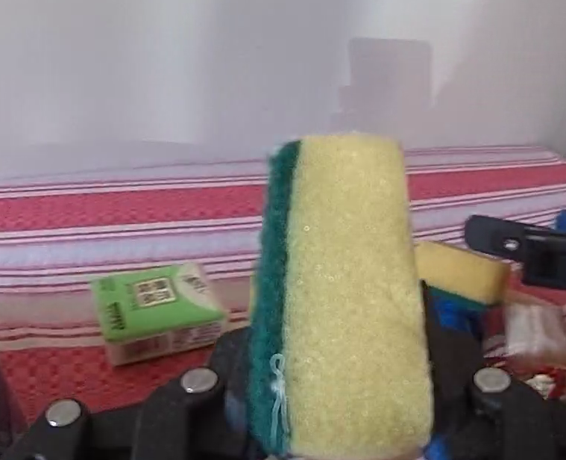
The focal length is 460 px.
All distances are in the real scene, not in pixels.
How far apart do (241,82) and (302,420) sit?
42.2cm

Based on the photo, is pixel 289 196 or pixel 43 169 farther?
pixel 43 169

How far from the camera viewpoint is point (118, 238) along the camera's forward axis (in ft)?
1.359

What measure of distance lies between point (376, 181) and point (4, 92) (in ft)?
1.324

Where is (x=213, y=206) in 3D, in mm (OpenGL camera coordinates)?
(-72, 23, -474)

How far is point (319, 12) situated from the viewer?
434 millimetres

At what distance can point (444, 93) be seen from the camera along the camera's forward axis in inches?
21.89

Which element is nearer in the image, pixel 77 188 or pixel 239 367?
pixel 239 367

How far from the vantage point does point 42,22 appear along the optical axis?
0.342 meters

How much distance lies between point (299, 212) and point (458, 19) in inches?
20.21

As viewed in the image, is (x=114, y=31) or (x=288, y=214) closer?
(x=288, y=214)

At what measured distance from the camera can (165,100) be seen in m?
0.435

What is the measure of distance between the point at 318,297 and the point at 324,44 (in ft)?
1.393

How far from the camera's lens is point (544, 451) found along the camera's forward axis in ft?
0.174

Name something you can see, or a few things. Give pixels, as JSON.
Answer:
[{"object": "green box", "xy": [156, 304]}]

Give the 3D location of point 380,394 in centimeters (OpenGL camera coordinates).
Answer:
(1.6, -2.9, -7.5)

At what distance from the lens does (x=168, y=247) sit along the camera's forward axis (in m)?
0.418

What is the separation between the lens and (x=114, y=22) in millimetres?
369
